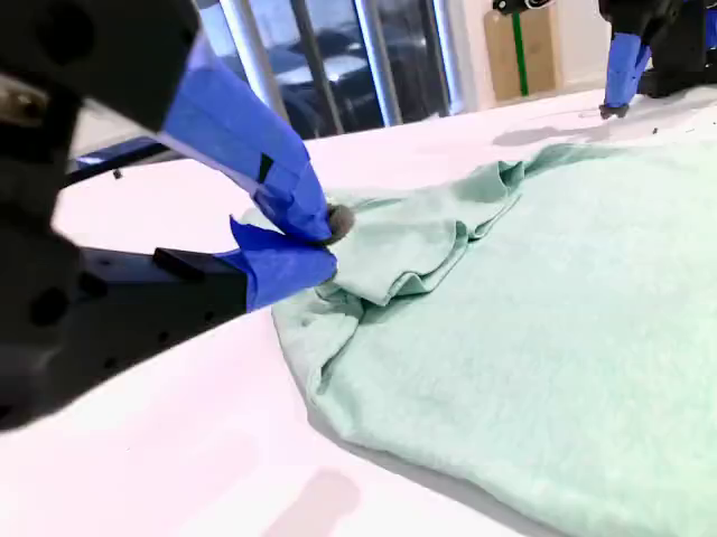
Question: What distance is the point at (314, 442) from the camera at, in inches?
Answer: 2.8

Question: Distance of the point at (314, 442) relative to the point at (356, 383), in inches?
Answer: 0.5

Question: distance camera the point at (278, 518)
Measure in inches.
Answer: 2.4

Question: Looking at this photo, is the point at (356, 383) or the point at (531, 459) farther from where the picture was taken?
Answer: point at (356, 383)

Question: How far is the point at (694, 162) away from the point at (278, 518), in inches?
Answer: 4.4

Question: How far off is the point at (694, 162) from whoever took this picture, in inches?
Answer: 3.9

Question: what is distance of the point at (312, 420) to the camera
Measure in inches.
Answer: 3.0

